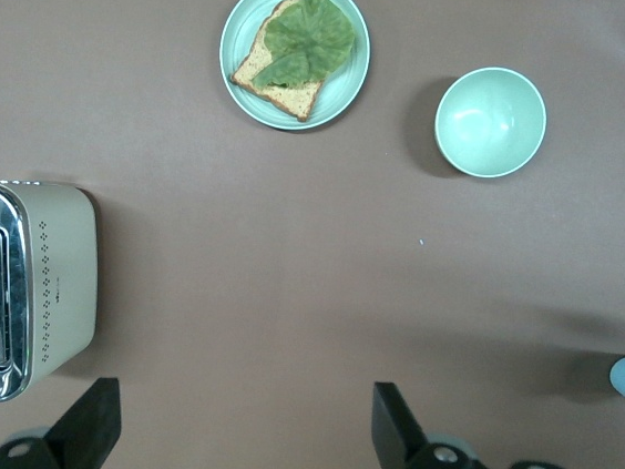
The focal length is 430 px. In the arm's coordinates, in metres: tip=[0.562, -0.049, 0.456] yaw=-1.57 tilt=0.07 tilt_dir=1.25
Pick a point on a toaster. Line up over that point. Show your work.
Toaster: pixel (14, 295)
Going straight down, the gripper lands at: (287, 264)
Gap right in the picture ≈ -0.290 m
Gap up in the picture ≈ -0.009 m
Picture right, in the arm's axes = (cos(yaw), sin(yaw)) = (cos(-1.57), sin(-1.57)) = (0.001, -1.000)
Picture up, in the arm's axes = (-sin(yaw), cos(yaw)) = (1.000, 0.001)
Move = gap right * picture right + gap up * picture up = -0.290 * (0.001, -1.000) + (-0.009) * (1.000, 0.001) = (-0.009, 0.290) m
Target = tip + move = (0.562, -0.049) + (-0.009, 0.290) = (0.553, 0.241) m
Distance to move = sqrt((-0.009)^2 + 0.290^2) = 0.290 m
Lined up before the move (within 0.02 m)? 0.290 >= 0.02, so no
